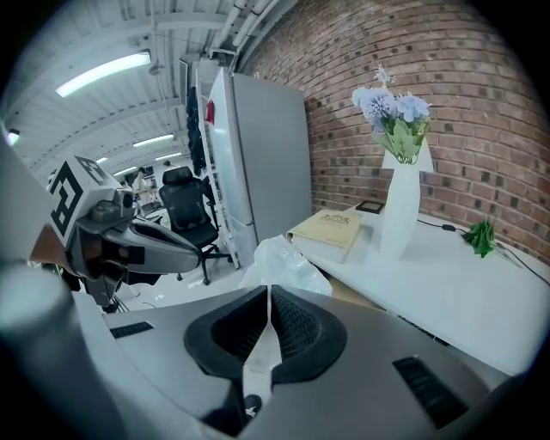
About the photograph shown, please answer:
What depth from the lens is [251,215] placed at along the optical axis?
718 mm

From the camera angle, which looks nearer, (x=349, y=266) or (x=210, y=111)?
(x=349, y=266)

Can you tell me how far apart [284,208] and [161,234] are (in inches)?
28.93

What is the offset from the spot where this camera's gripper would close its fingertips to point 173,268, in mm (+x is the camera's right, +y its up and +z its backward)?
(-102, 0, -9)

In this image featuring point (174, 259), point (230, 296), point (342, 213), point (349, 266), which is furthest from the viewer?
point (342, 213)

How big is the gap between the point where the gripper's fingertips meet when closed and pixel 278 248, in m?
0.041

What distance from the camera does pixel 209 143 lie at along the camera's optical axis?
920 mm

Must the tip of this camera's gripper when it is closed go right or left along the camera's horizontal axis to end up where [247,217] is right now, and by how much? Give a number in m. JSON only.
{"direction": "left", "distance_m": 0.136}

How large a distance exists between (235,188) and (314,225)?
0.479 meters

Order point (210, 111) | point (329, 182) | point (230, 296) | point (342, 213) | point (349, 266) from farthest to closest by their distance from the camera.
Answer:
point (329, 182)
point (210, 111)
point (342, 213)
point (349, 266)
point (230, 296)

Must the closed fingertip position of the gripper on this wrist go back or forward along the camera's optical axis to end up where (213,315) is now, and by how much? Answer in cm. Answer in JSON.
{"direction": "back", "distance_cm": 5.3}

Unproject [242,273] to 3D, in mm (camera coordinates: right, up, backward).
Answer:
(-330, -573, -1303)

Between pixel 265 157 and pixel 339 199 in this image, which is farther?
pixel 339 199

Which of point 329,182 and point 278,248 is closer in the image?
point 278,248

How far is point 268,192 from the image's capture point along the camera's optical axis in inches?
29.20

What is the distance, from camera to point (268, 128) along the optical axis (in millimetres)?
633

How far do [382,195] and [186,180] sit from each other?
1.766m

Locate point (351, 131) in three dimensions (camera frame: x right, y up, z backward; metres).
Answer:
(0.453, 0.515, -0.604)

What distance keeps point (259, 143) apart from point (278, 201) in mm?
353

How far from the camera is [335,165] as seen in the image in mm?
779

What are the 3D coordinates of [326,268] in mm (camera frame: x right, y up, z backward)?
(122, -114, -282)

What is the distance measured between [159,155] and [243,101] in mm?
3911

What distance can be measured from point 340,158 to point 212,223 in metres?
1.486

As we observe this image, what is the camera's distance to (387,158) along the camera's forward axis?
0.403m

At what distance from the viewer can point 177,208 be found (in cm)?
128.3

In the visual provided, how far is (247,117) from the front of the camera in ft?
1.811

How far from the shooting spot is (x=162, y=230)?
0.139 metres
